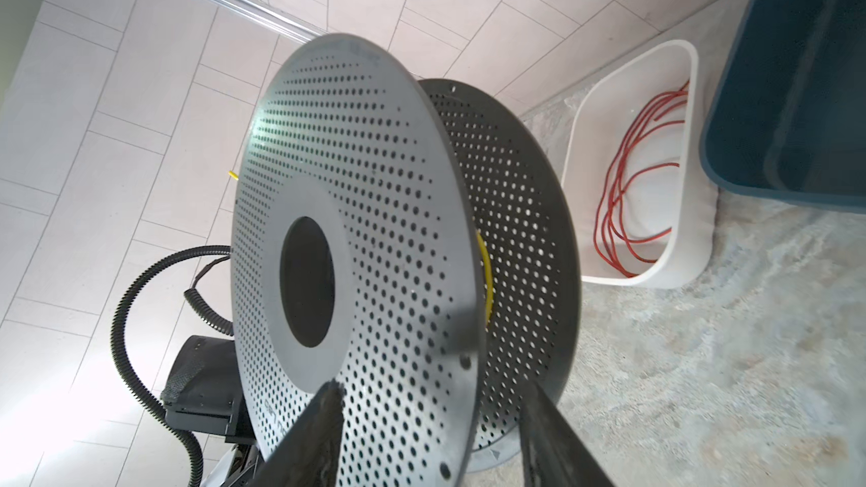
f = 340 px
how far is the hand from the dark grey perforated spool at 523,221 at the finger tips
Answer in inches. A rough figure will do. -> approximately 3 in
How far are the gripper fingertips from the dark blue bin at 821,117, in inches? A rough figure will do. -> approximately 15 in
